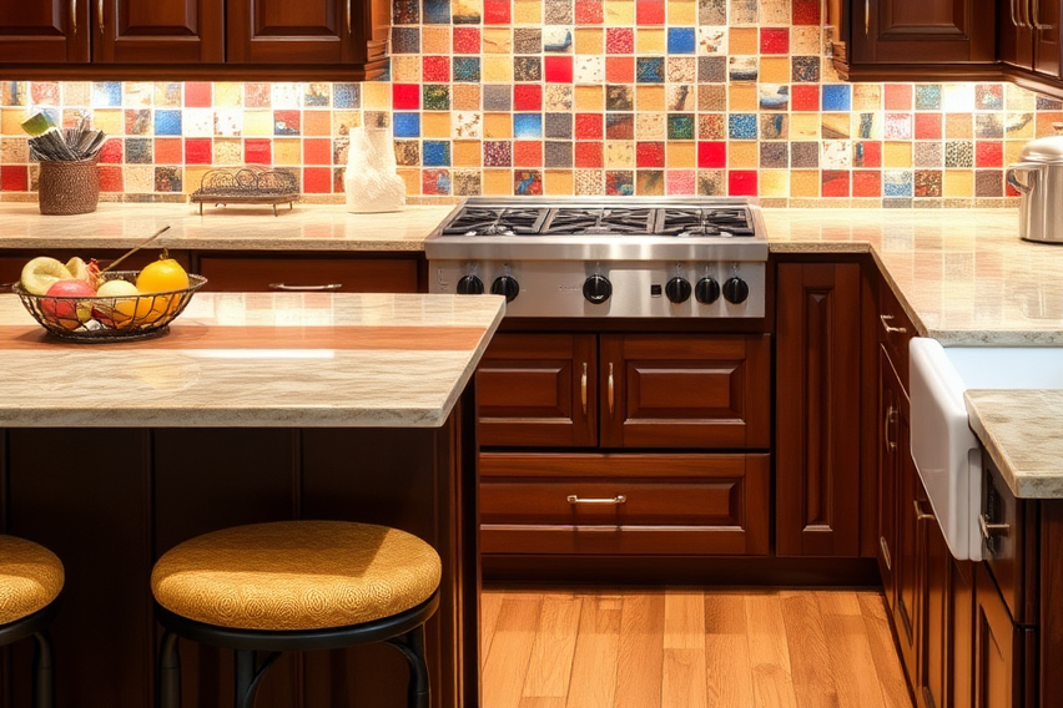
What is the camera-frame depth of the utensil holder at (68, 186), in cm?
466.8
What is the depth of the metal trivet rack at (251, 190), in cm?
469.1
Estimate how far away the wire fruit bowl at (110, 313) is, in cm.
286.1
